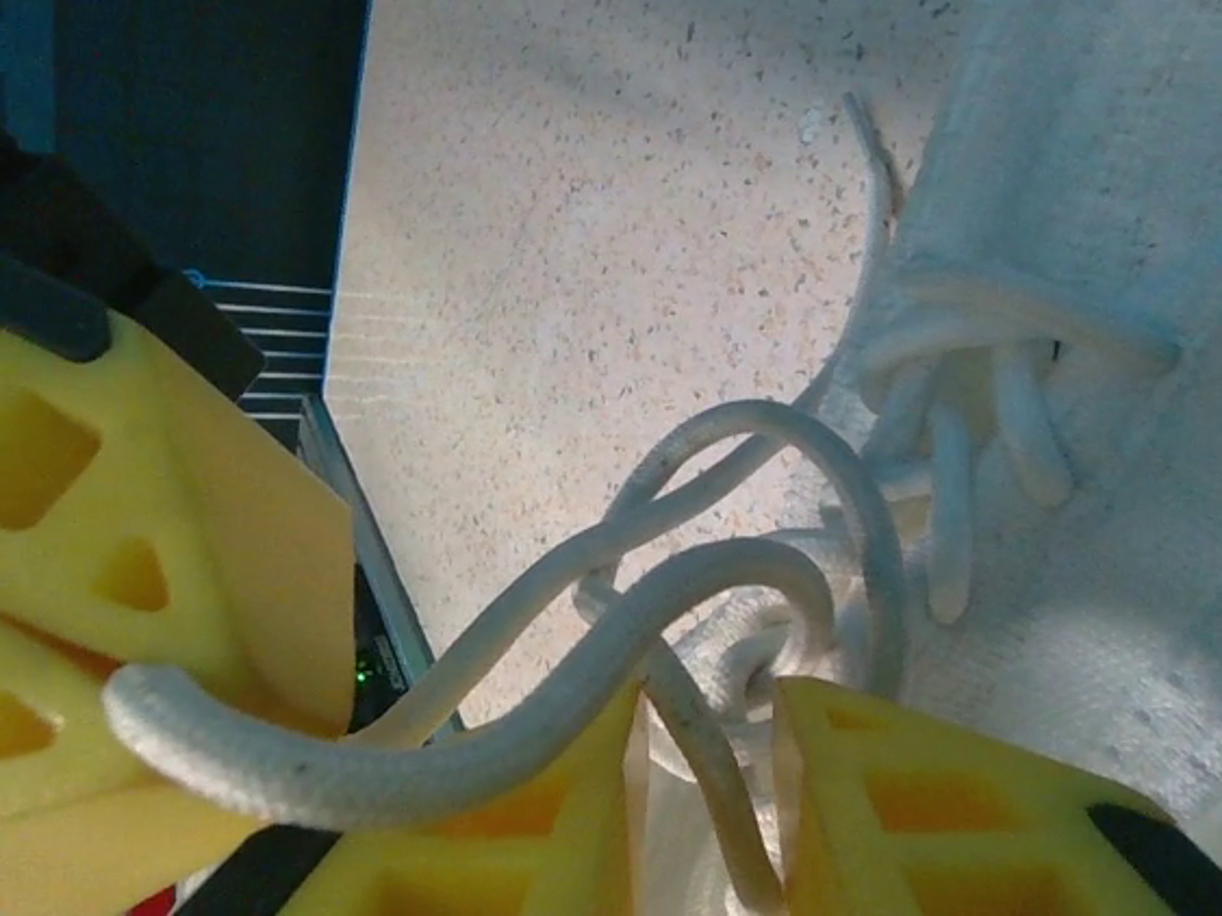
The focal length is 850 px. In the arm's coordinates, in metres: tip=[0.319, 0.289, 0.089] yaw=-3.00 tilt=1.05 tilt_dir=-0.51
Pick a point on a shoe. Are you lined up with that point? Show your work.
Shoe: at (1173, 159)
Where the gripper would land if lowered vertically: (710, 719)
Error right in the picture ~ 0.030 m
Error up in the picture ~ 0.065 m
Picture right, in the arm's axes = (cos(yaw), sin(yaw)) = (cos(-3.00), sin(-3.00)) = (-0.990, -0.141)
Picture up, in the arm's axes = (-sin(yaw), cos(yaw)) = (0.141, -0.990)
Move = error right * picture right + error up * picture up = 0.030 * (-0.990, -0.141) + 0.065 * (0.141, -0.990) = (-0.021, -0.069) m
New position = tip + move = (0.319, 0.289) + (-0.021, -0.069) = (0.298, 0.220) m
Length of the move = sqrt((-0.021)**2 + (-0.069)**2) = 0.072 m
Lined up (within 0.02 m)? 0.072 >= 0.02, so no
